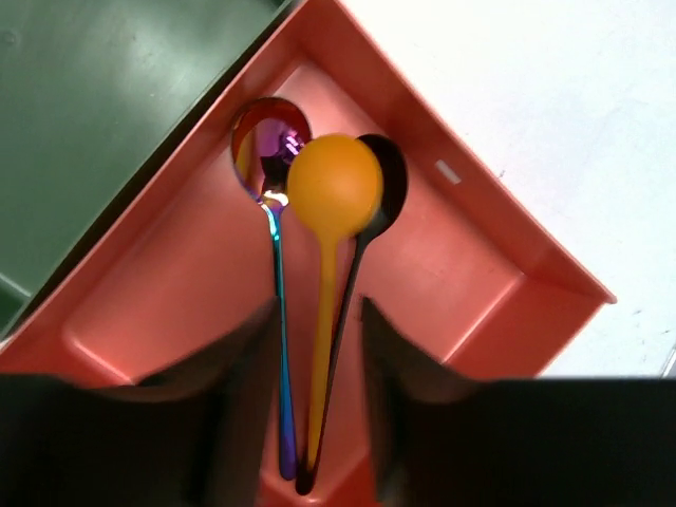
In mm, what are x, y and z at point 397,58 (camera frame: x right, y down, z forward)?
(31, -105, 214)

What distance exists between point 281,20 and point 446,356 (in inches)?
7.63

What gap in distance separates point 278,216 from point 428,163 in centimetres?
8.0

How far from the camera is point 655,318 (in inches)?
10.68

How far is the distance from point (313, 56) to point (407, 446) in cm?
19.1

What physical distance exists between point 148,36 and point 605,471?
23.0 cm

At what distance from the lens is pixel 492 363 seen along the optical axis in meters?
0.22

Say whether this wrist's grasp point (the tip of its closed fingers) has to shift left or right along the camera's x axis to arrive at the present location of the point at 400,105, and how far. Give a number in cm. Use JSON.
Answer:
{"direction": "right", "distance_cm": 3.2}

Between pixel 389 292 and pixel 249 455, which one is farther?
pixel 389 292

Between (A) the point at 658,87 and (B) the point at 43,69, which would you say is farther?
(A) the point at 658,87

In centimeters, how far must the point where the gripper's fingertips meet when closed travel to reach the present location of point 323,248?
6.5

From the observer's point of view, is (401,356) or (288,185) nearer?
(401,356)

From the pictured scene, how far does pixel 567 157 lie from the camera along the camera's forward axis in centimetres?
24.0

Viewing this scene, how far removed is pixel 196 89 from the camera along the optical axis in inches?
7.87

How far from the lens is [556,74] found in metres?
0.23

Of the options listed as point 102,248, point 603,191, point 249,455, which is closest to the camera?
point 249,455

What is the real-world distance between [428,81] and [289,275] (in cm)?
12.7

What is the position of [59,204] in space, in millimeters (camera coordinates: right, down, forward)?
(-134, -27, 197)

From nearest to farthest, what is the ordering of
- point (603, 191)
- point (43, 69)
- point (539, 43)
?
point (43, 69) → point (539, 43) → point (603, 191)

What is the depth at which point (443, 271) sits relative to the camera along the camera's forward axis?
0.24 metres

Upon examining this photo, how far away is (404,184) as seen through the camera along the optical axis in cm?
21.5

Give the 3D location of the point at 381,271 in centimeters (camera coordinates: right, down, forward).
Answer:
(2.4, 0.7, 23.1)

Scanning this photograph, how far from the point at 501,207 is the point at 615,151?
11.8 centimetres

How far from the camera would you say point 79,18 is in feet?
0.61

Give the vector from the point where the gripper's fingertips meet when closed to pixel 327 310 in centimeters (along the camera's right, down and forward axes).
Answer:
(0.1, 1.0, 7.3)

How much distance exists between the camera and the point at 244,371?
82mm

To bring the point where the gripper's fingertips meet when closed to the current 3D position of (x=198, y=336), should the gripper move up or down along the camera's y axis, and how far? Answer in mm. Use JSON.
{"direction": "down", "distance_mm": 24}
